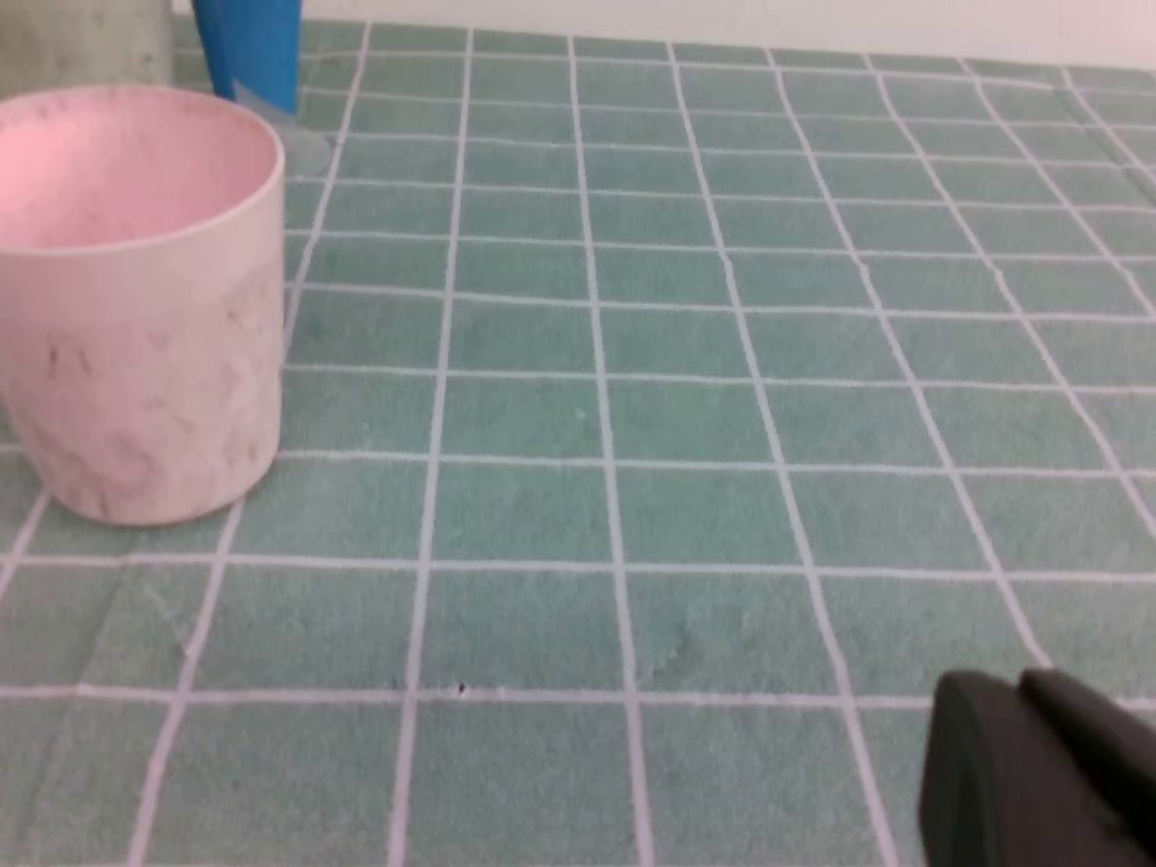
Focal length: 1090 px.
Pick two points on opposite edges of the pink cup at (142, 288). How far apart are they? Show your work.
True span ≈ 10.6 cm
Edge pixels: (142, 85), (142, 524)
Span in pixels = 524 - 85 = 439 px
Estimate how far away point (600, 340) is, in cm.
35.4
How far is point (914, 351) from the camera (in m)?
0.361
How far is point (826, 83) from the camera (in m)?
0.531
